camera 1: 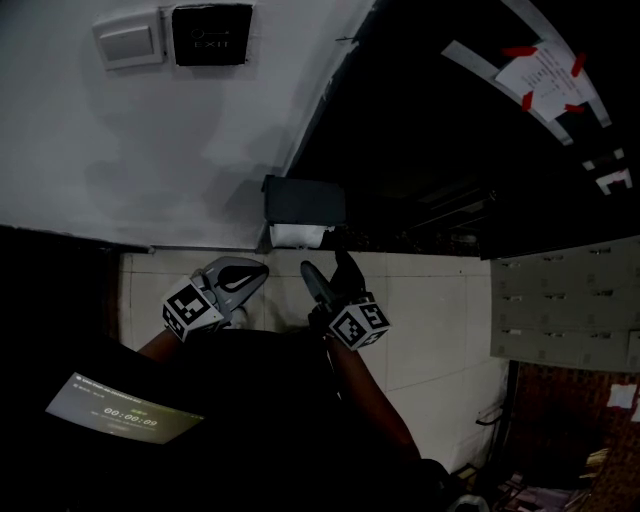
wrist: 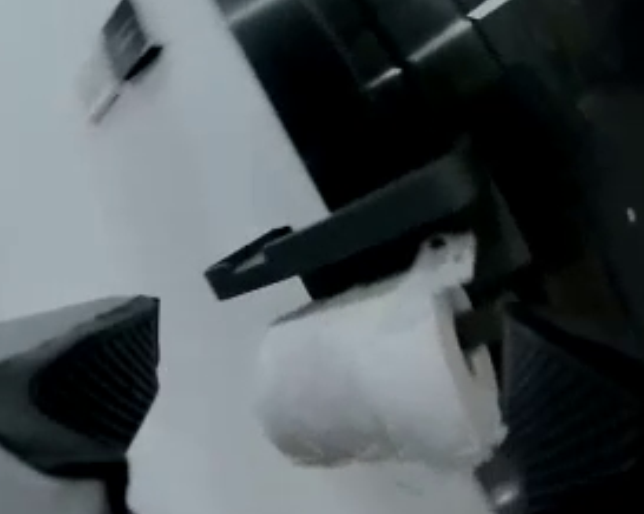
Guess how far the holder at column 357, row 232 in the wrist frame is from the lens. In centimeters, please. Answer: 16.0 cm.
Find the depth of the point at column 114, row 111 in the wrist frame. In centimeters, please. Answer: 40.2 cm.
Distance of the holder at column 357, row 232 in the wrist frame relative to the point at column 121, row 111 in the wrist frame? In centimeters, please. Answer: 39.8 cm.
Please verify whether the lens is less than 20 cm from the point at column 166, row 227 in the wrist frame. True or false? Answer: False.
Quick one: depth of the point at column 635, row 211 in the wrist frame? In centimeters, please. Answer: 35.1 cm.
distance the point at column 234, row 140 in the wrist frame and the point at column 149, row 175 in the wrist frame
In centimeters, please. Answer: 14.6 cm.
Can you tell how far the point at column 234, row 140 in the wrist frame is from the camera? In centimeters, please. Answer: 33.9 cm.
